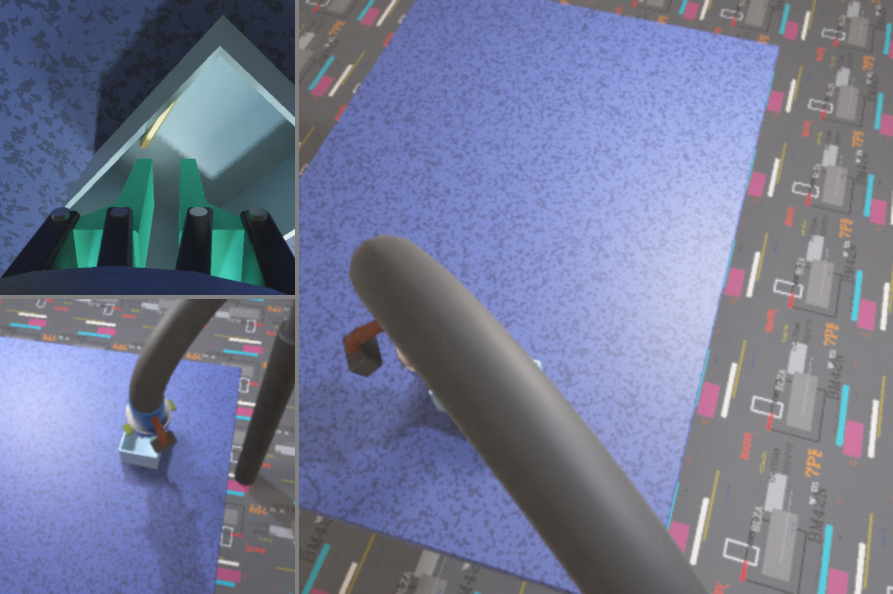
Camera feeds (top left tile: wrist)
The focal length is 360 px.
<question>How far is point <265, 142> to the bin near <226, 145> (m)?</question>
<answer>0.020 m</answer>
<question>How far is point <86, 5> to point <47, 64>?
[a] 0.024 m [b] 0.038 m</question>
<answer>b</answer>
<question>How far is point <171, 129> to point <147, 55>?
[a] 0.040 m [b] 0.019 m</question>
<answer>a</answer>
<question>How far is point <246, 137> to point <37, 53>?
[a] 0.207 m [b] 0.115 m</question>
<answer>b</answer>
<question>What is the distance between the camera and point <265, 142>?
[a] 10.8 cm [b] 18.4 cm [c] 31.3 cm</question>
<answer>b</answer>
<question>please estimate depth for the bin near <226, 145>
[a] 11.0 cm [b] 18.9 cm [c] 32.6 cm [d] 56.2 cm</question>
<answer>b</answer>
